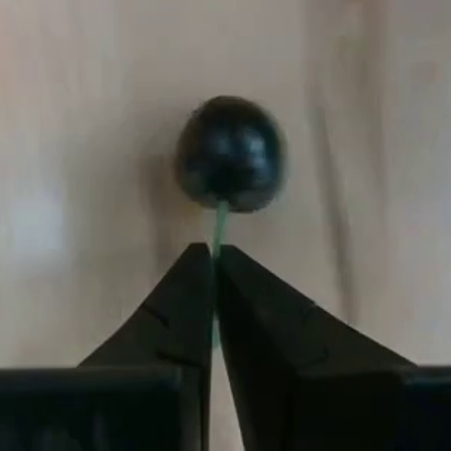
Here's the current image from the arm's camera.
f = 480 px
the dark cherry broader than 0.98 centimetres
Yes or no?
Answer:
Yes
